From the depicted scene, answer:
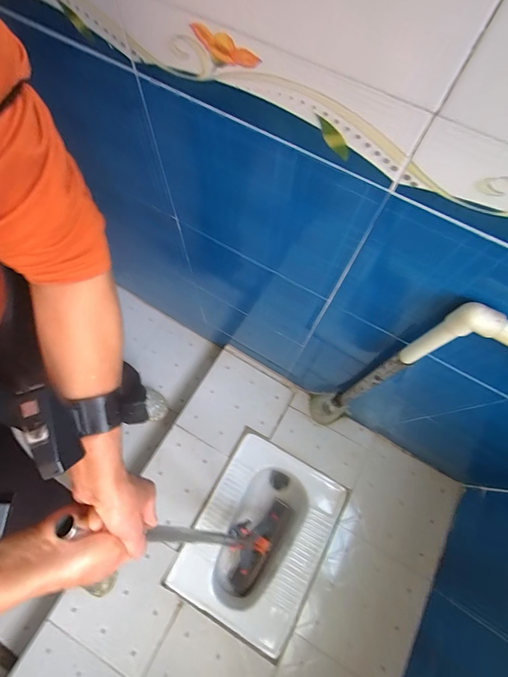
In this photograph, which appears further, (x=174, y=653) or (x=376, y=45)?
(x=174, y=653)

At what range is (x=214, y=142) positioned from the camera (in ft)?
1.365

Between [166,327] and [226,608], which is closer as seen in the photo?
[226,608]

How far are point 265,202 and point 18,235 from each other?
0.326 metres

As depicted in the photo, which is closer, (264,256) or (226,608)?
(264,256)

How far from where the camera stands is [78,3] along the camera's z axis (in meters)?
0.353

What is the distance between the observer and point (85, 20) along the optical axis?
0.366 metres

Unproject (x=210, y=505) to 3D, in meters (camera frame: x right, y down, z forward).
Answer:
(-0.138, 0.531, 1.012)

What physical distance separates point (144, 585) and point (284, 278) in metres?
0.967

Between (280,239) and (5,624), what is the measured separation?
139.4 cm

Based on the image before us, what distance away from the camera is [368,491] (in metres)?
1.058

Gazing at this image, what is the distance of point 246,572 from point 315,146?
46.23 inches

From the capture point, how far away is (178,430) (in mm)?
1065

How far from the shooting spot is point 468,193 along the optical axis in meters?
0.299

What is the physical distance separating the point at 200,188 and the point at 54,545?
491 mm

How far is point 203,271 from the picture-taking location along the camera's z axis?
0.757 metres

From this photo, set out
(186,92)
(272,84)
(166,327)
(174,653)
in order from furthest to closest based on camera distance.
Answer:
(166,327), (174,653), (186,92), (272,84)

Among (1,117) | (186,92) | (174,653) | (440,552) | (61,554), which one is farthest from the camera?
(440,552)

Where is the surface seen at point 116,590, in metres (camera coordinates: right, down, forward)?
(-0.392, 0.720, 0.908)

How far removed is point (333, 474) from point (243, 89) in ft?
3.495

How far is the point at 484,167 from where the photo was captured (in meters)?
0.276

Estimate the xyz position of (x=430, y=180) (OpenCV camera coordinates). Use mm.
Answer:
(171, -153, 309)

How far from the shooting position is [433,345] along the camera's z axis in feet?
1.512
